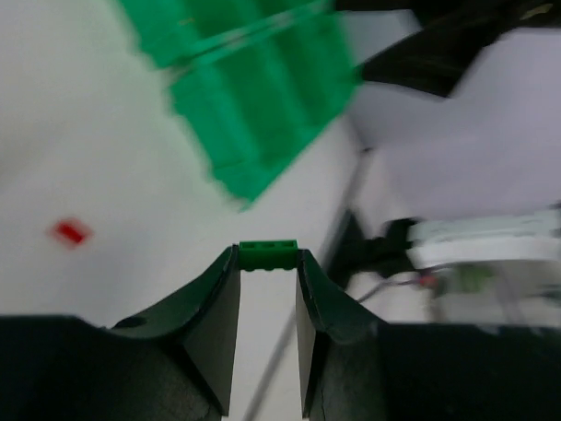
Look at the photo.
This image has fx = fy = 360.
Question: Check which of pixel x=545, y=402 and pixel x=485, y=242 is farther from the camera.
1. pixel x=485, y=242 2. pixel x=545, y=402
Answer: 1. pixel x=485, y=242

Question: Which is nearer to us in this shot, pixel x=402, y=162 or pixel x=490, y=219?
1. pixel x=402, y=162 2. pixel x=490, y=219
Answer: 2. pixel x=490, y=219

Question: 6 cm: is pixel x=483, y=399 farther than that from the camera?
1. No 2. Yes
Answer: 1. No

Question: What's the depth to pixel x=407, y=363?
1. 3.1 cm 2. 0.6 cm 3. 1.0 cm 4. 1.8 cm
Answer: 1. 3.1 cm

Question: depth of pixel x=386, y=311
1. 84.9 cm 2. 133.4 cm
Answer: 1. 84.9 cm

